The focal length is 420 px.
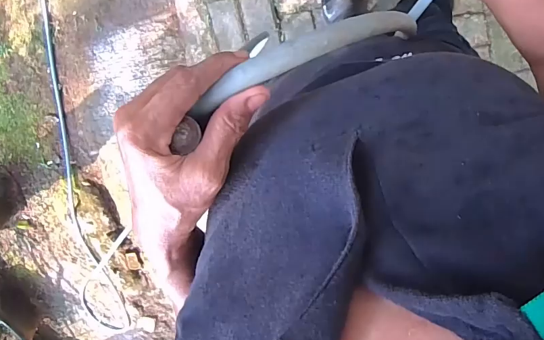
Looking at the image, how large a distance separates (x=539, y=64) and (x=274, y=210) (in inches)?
10.62

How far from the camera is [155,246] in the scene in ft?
0.908

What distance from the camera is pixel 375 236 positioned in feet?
0.598

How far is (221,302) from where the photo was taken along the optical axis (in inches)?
8.89

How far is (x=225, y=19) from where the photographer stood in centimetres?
122.1

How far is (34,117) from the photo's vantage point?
1514 mm

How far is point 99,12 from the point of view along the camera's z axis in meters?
1.297

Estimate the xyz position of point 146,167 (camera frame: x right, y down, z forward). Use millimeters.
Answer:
(-73, 1, 235)

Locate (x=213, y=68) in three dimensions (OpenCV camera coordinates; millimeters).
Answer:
(-35, -59, 240)

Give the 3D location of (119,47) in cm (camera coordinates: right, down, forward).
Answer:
(-54.7, -40.7, 134.0)

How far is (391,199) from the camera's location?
0.190 meters

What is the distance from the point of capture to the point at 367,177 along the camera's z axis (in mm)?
202

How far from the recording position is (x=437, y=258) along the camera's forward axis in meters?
0.161
